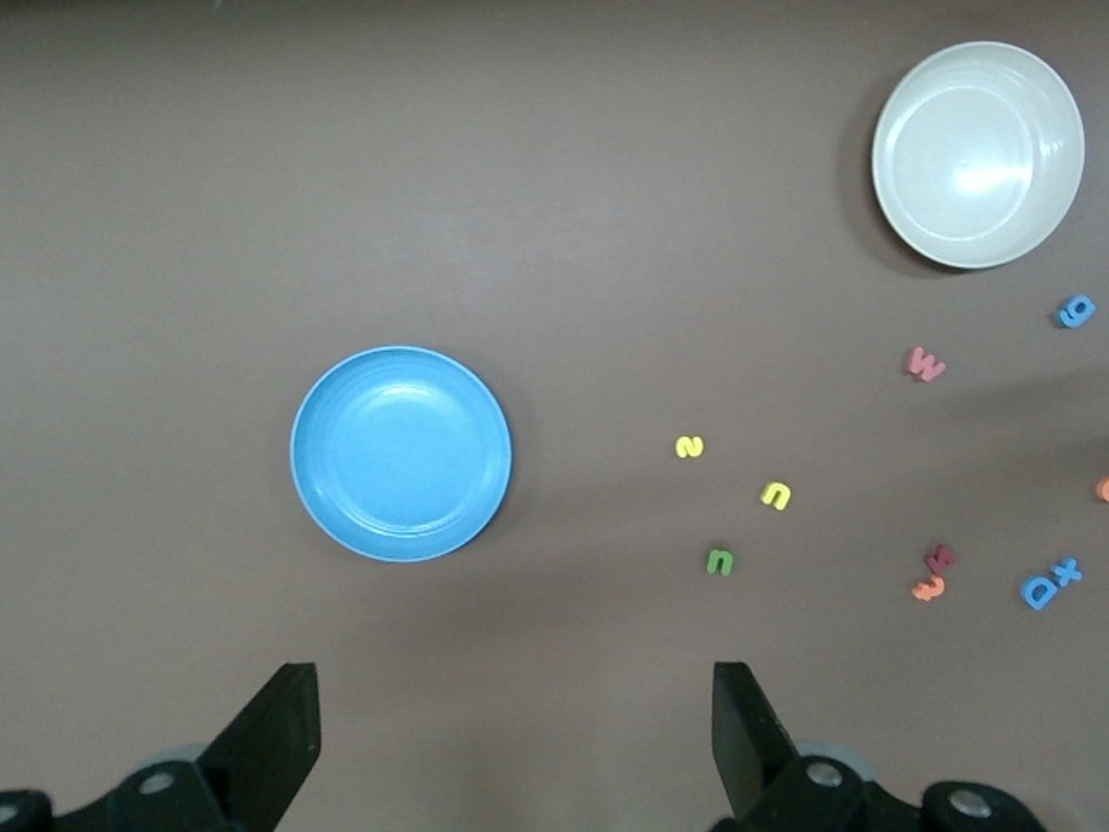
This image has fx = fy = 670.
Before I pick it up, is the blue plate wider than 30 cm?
no

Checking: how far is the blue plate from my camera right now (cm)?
62.5 cm

